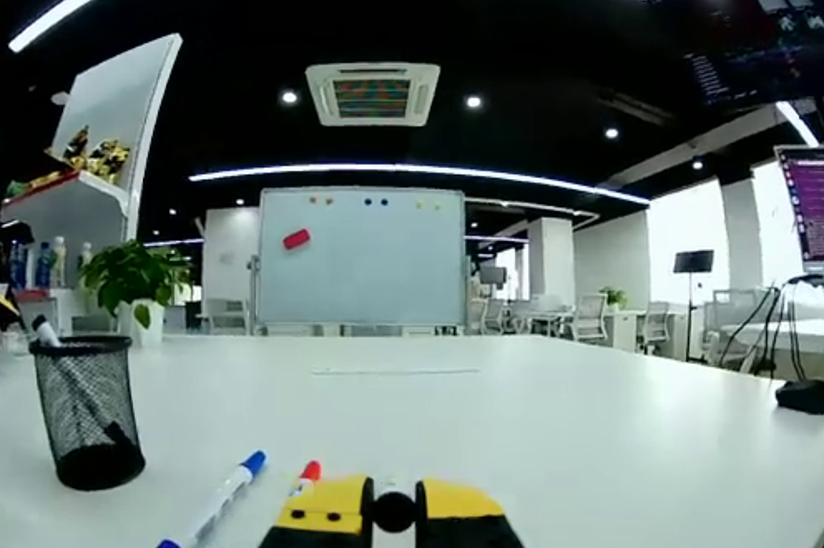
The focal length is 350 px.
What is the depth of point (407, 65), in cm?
196.1
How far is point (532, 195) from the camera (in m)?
5.511
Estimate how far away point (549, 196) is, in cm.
553.0
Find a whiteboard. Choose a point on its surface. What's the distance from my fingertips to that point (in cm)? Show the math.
Where the fingertips would meet: at (427, 453), depth ≈ 12.8 cm
Whiteboard: at (361, 256), depth ≈ 143.1 cm
Forward = object depth − fingertip depth = 143.1 − 12.8 = 130.3 cm
Right of the fingertips ≈ -16.5 cm
Down from the fingertips ≈ -28.0 cm
Total distance = √(forward² + right² + down²) = √(130.3² + (-16.5)² + (-28.0)²) = 134.3 cm
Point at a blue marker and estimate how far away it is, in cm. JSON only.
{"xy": [211, 510], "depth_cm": 14.5}
